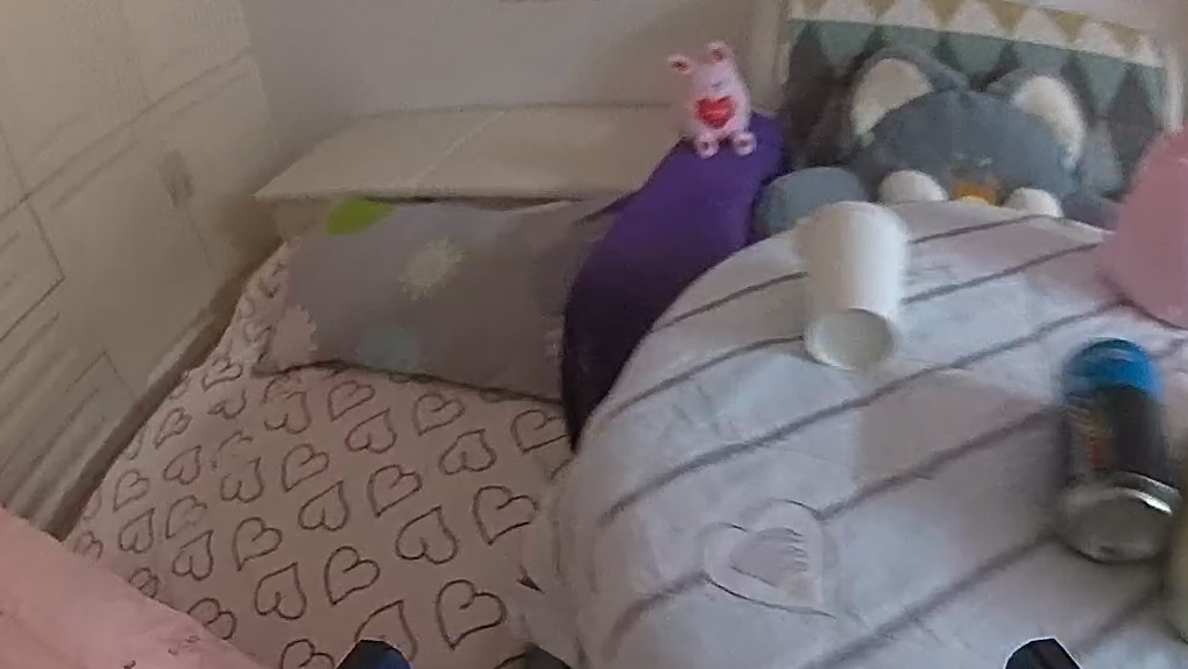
**If an object at the centre and the pink plush at 1174,254 were listed from right to left, would the pink plush at 1174,254 be listed before or after the centre object?**
before

**After a left-right flip of the picture, where would the pink rabbit toy at 715,112 sit relative to the pink plush at 1174,254: right or left?**
right

**If a background remover erased everything farther away than the nearer of the pink rabbit toy at 715,112 and the white paper cup at 850,250, would the pink rabbit toy at 715,112 survive?**
no

